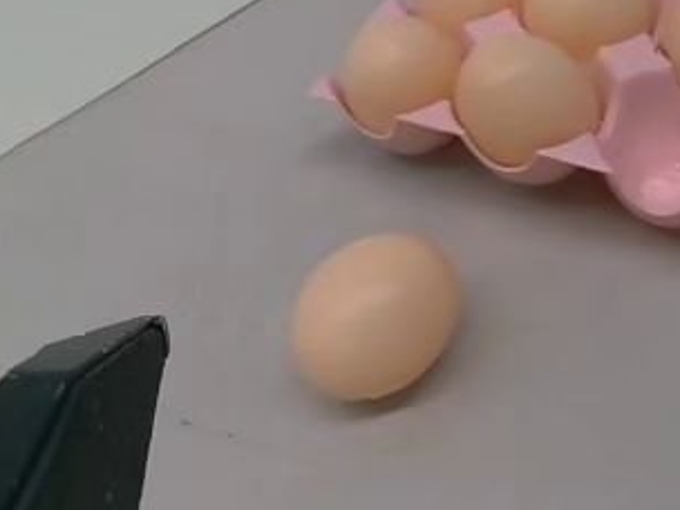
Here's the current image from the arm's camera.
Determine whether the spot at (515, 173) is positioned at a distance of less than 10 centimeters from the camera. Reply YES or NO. NO
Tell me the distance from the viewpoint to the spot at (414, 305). It's roughly 21.4 centimeters from the lens.
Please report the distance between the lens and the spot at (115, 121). Roughly 32.5 centimeters from the viewpoint.
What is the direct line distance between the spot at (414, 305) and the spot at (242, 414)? About 5.2 centimeters, straight-line.
